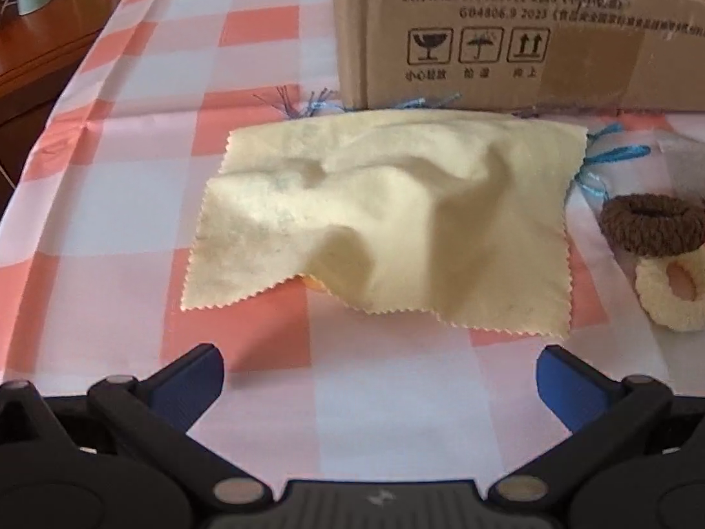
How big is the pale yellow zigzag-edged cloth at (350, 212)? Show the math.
Physical size ≈ 15.9 cm
Edges: (201, 199), (566, 232)
Apparent size = √((566 − 201)² + (232 − 199)²) = 366 px
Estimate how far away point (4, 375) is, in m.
0.140
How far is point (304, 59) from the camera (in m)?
0.278
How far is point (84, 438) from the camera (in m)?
0.079
